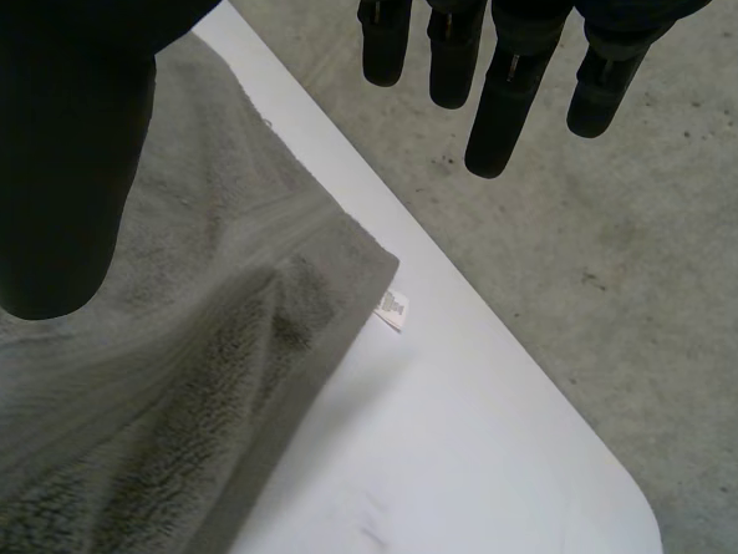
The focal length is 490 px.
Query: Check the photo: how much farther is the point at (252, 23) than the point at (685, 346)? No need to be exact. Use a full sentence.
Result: The depth gap between the point at (685, 346) and the farther point at (252, 23) is 157 mm.
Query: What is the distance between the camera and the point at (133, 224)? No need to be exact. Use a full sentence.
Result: The camera sees the point at (133, 224) at a depth of 240 mm.
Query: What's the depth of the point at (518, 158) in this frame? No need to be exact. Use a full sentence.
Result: The image puts the point at (518, 158) at a depth of 541 mm.
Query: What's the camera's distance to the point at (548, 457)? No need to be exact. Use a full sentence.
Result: From the lens, the point at (548, 457) is about 419 mm away.
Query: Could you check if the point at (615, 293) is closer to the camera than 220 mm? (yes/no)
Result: No.
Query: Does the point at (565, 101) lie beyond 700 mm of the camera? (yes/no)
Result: No.
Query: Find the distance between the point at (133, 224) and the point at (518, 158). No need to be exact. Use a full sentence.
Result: Going straight from the point at (133, 224) to the point at (518, 158) covers 424 mm.
